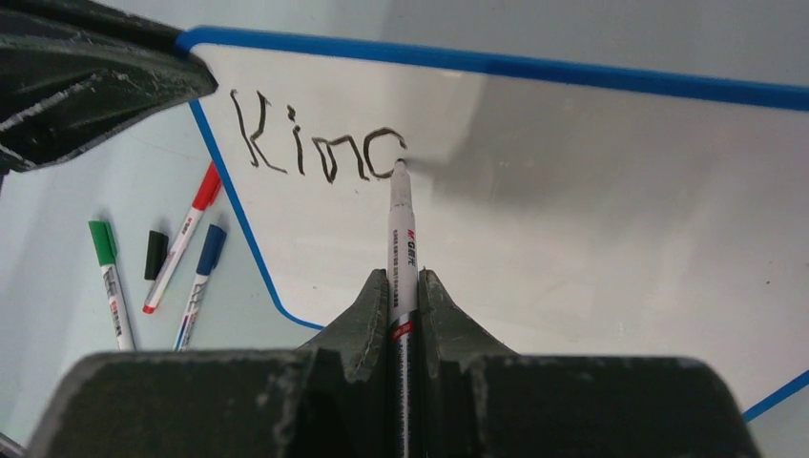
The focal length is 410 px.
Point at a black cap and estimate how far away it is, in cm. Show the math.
Position in the image: (158, 239)
Edge pixels: (153, 279), (159, 232)
Span in the image = sqrt((159 - 153)^2 + (279 - 232)^2) = 47 px
Real span: about 4.1 cm
Distance from the camera = focal length * real span / span in the image = 410 * 4.1 / 47 = 35.8 cm
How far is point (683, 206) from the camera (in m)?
0.15
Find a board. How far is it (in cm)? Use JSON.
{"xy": [611, 190], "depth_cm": 15.6}
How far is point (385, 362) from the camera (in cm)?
9.7
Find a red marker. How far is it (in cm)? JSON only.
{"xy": [170, 267], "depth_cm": 34.4}
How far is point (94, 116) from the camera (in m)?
0.17
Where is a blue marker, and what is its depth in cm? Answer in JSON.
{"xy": [215, 239], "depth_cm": 33.7}
